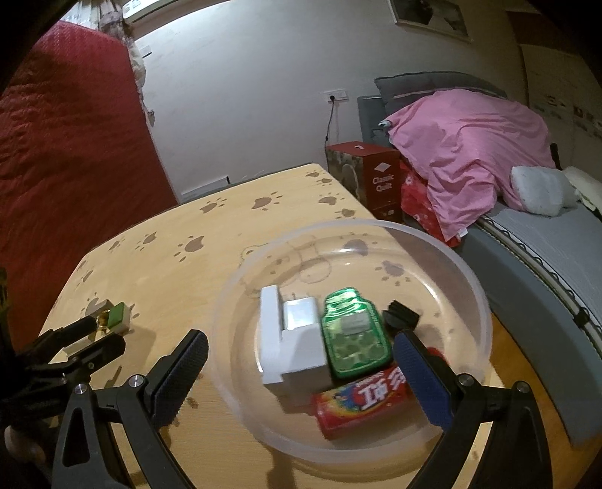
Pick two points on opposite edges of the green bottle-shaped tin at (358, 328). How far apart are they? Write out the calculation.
Physical size ≈ 4.1 cm
Opposite edges: (325, 342), (380, 320)
Size in pixels = √((380 - 325)² + (342 - 320)²) = 59 px
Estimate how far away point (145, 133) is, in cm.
114.9
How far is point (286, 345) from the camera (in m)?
0.154
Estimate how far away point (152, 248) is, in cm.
38.2
